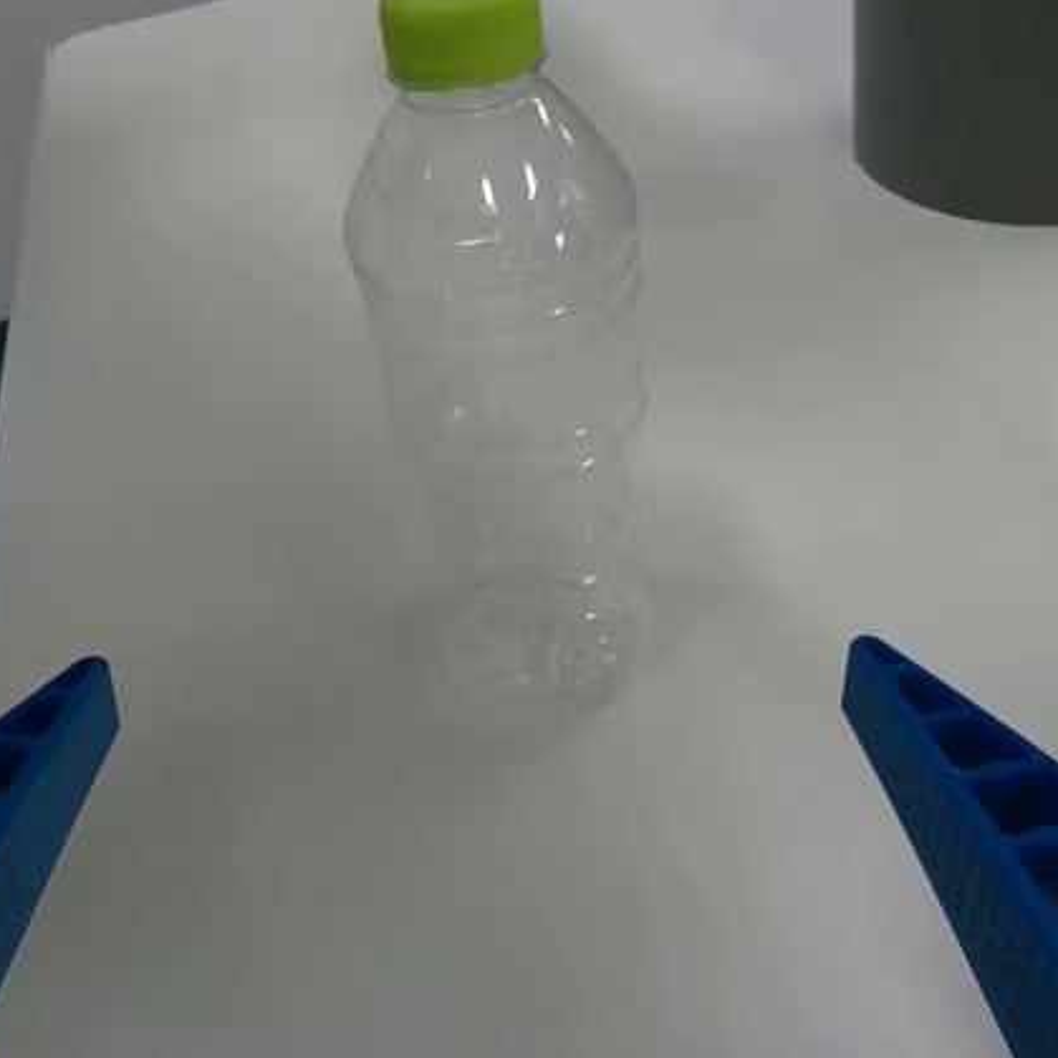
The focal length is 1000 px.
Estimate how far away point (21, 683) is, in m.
0.32
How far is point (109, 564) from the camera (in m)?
0.36
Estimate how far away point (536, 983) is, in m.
0.24
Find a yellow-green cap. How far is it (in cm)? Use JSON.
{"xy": [463, 29], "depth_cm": 18.0}
